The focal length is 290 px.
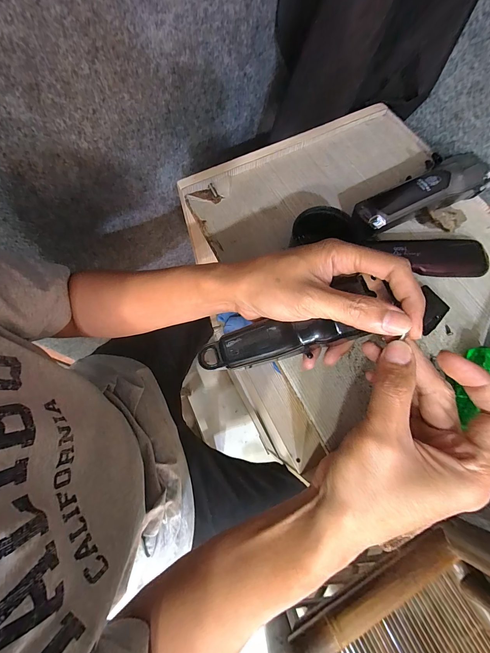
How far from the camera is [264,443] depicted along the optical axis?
3.487ft

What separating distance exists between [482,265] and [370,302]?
0.630 feet

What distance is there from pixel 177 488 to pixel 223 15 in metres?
0.644

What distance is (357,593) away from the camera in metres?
0.611

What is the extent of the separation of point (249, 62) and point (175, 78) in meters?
0.108

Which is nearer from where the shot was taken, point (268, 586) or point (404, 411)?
point (404, 411)

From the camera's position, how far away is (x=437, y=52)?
29.2 cm

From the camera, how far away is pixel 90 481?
0.319 m

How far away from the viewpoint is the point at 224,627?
239 millimetres

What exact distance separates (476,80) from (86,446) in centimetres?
59.8

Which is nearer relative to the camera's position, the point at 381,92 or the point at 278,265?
the point at 278,265

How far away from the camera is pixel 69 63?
0.905 ft

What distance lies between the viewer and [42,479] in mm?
255

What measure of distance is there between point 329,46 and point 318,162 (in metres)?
0.109

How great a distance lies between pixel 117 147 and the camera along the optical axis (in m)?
0.371

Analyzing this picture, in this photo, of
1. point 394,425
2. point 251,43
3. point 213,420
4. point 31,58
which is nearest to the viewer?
point 394,425

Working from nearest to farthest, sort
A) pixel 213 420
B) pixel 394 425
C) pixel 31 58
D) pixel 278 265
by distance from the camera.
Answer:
pixel 394 425
pixel 278 265
pixel 31 58
pixel 213 420

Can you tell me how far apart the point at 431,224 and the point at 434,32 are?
17.9 centimetres

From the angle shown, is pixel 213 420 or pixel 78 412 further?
pixel 213 420

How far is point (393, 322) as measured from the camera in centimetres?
19.7

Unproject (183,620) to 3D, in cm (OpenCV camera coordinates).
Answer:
(-5.4, 25.2, 25.7)

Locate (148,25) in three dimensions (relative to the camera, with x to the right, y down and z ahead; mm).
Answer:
(-101, -313, 279)

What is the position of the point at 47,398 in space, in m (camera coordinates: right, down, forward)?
(-0.211, 0.075, 0.299)
